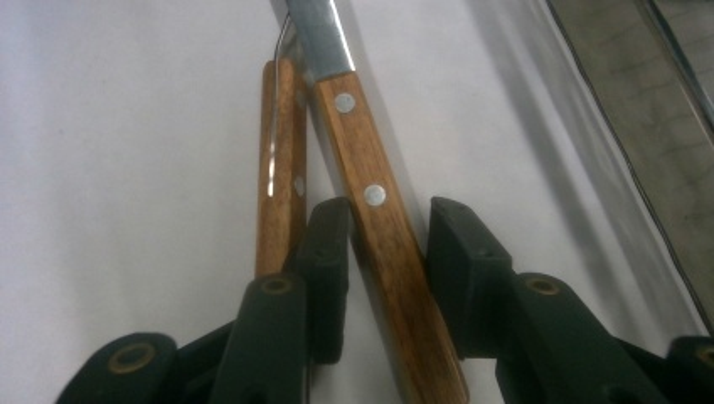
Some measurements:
Input: Looking at this photo, is the surface at (635, 217) farther from the camera than the surface at (477, 345)?
(1) Yes
(2) No
Output: (1)
Input: Judge whether the surface at (677, 303) lies more than 8.1 cm away from the camera.
(1) No
(2) Yes
Output: (2)
Input: Depth reading at the surface at (364, 66)?
(1) 12.0 cm
(2) 7.2 cm
Output: (1)
Input: The surface at (635, 217) is how far from the surface at (233, 293)?
(1) 12.5 cm
(2) 18.8 cm
Output: (1)
